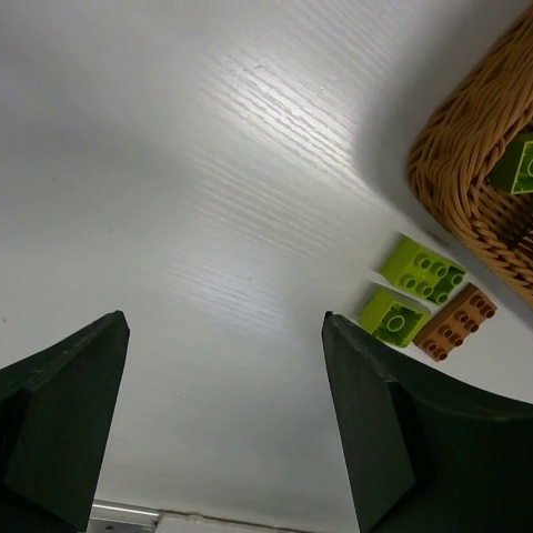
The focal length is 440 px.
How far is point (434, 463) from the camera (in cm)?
6.7
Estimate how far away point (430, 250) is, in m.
0.302
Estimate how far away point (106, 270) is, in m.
0.258
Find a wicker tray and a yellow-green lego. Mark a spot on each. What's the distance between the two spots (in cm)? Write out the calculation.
Wicker tray: pixel (521, 89), depth ≈ 19.9 cm
Yellow-green lego: pixel (392, 317), depth ≈ 29.9 cm
Offset in the image plane ≈ 11.9 cm
Depth offset = 29.9 − 19.9 = 10.0 cm
Distance = √(offset in the image plane² + depth offset²) = √(11.9² + 10.0²) = 15.5 cm
